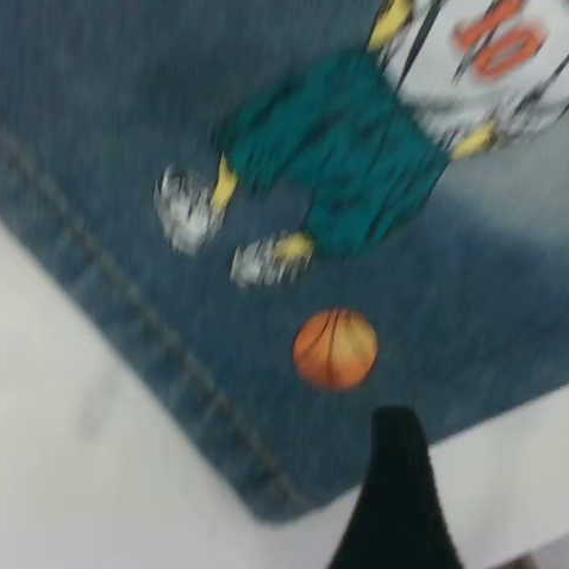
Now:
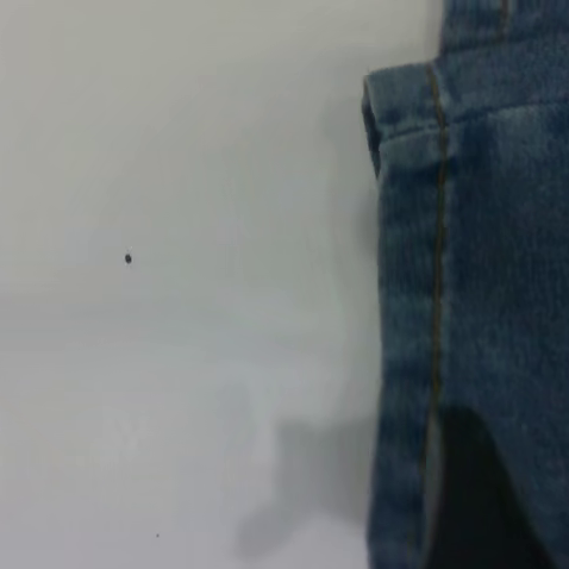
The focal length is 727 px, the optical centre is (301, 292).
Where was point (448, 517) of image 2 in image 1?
on the gripper
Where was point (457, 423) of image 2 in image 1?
on the gripper
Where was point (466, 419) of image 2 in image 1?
on the gripper
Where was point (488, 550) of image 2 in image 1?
on the gripper
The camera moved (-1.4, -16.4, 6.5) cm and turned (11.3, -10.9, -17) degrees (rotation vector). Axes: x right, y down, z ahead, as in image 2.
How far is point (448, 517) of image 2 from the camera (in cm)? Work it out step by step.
Same point in image 1: it moves with the camera, so can't triangulate
Estimated depth ≈ 9.1 cm
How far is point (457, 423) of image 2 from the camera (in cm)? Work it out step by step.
Same point in image 1: it moves with the camera, so can't triangulate
Estimated depth ≈ 11.9 cm
